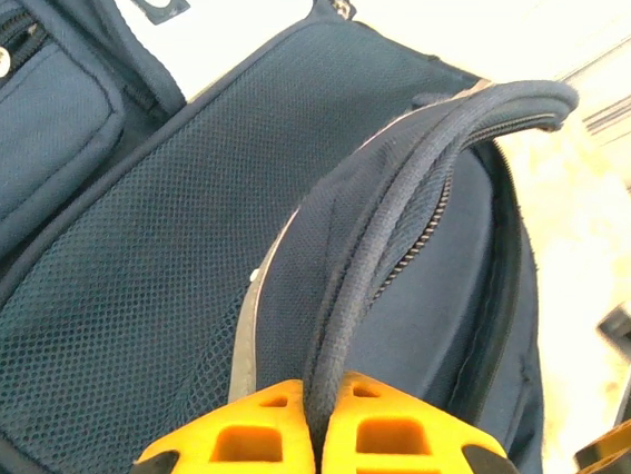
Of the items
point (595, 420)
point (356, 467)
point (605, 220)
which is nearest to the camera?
point (356, 467)

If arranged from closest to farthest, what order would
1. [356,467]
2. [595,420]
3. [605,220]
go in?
[356,467] → [595,420] → [605,220]

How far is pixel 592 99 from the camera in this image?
58.2 cm

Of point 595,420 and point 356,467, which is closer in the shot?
point 356,467

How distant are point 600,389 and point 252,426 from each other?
0.421m

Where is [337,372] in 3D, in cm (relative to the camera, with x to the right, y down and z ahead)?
(0.4, 2.3, 7.3)

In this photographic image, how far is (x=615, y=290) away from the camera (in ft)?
1.509

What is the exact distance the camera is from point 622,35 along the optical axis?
1.745 feet

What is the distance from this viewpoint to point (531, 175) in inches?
17.49

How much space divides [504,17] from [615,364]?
0.406 m

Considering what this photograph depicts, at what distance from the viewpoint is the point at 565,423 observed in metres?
0.342

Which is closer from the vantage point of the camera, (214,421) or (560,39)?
(214,421)

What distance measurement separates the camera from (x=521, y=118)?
10.6 centimetres

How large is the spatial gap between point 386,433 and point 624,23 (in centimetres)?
64.9

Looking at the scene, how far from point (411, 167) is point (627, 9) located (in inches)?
24.34

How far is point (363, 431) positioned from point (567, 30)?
0.662m

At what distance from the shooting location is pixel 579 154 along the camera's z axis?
523 millimetres

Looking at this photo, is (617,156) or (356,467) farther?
(617,156)

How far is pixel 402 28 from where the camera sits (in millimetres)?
396

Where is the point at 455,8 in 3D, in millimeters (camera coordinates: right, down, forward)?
(150, -244, 465)

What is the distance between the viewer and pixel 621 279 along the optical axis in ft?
1.558

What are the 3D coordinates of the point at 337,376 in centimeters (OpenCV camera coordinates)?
(0.4, 2.4, 7.4)

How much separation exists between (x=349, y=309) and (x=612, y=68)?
0.647 metres
